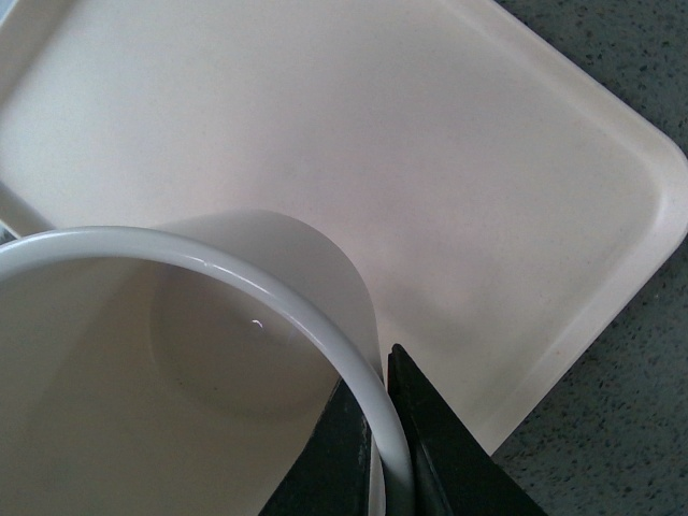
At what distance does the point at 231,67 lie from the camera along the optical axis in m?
0.20

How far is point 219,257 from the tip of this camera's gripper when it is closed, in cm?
5.1

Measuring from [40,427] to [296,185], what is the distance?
0.14 m

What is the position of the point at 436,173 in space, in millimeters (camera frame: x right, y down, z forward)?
(43, -42, 200)

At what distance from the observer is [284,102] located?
0.662 ft

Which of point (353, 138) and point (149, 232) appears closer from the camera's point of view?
point (149, 232)

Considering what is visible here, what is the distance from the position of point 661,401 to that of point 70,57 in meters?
0.33

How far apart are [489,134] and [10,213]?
235mm

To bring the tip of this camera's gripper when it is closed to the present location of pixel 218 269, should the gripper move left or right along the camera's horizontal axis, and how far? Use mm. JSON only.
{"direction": "left", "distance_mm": 27}

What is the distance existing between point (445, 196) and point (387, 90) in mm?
56

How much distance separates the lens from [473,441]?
6.9cm

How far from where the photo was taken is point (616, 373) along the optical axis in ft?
0.66

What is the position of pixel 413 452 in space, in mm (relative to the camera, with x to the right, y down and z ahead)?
(12, 33, 74)

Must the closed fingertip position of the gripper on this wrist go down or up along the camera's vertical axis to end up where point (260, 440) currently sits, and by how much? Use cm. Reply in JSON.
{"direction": "down", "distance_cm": 4.2}

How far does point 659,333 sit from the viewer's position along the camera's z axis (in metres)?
0.20

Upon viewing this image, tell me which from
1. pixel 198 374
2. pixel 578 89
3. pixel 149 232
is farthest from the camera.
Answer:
pixel 578 89

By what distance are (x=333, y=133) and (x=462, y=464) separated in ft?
0.55

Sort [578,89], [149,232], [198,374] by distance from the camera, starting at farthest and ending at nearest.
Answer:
1. [578,89]
2. [198,374]
3. [149,232]

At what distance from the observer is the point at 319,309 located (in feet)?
0.22

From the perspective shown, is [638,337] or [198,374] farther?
[638,337]

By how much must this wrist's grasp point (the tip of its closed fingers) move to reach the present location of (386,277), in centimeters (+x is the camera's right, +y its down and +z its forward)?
(1.2, -1.6, 10.3)

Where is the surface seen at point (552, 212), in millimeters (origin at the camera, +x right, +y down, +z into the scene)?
(96, -24, 198)

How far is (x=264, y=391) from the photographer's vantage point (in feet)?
0.56

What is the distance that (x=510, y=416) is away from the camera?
199 millimetres

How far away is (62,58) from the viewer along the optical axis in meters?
0.21

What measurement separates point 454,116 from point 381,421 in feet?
0.54

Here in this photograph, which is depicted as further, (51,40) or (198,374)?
(51,40)
